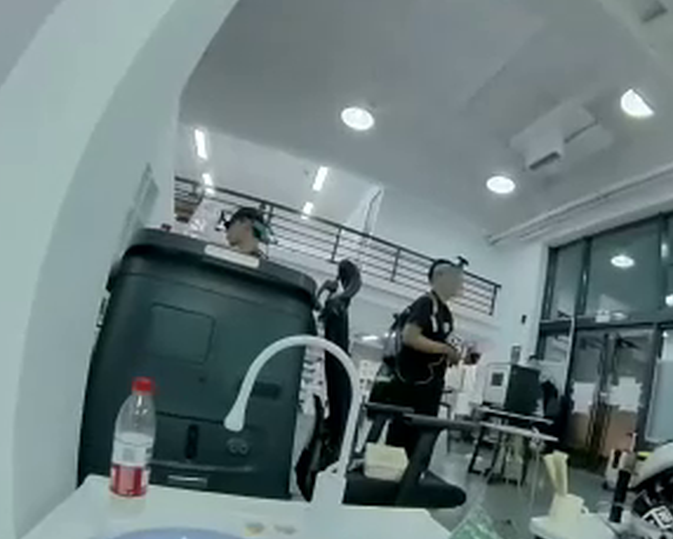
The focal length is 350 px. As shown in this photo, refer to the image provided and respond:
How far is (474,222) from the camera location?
7491mm

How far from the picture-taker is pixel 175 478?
2.525 feet

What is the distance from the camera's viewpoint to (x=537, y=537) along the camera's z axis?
2.183ft

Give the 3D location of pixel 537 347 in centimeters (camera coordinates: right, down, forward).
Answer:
(395.1, 137.2, 619.9)

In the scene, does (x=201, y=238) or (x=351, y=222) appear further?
(x=351, y=222)

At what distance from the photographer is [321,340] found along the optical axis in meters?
0.61

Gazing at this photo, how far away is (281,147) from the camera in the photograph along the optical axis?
697.4cm

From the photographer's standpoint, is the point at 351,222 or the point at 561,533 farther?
the point at 351,222

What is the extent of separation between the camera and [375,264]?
705.0 centimetres

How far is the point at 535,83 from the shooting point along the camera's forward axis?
451.2cm

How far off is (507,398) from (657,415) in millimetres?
2957

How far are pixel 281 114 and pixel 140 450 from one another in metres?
6.59

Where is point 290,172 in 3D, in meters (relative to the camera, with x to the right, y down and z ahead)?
(-0.876, -1.829, 7.096)

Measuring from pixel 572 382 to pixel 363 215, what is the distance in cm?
507.4

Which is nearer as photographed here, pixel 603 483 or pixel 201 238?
pixel 201 238

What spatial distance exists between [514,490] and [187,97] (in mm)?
7686

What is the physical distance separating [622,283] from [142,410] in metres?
6.72

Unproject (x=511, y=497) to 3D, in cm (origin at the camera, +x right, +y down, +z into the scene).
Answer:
(171.4, 221.7, 273.1)

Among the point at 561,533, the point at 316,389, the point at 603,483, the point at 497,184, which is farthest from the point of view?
the point at 497,184

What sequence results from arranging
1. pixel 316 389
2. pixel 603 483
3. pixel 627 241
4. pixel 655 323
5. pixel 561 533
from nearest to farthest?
pixel 561 533 < pixel 316 389 < pixel 603 483 < pixel 655 323 < pixel 627 241

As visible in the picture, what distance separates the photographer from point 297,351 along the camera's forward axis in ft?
3.26

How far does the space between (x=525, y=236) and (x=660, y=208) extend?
282.5cm

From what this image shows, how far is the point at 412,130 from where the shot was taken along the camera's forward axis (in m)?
6.14
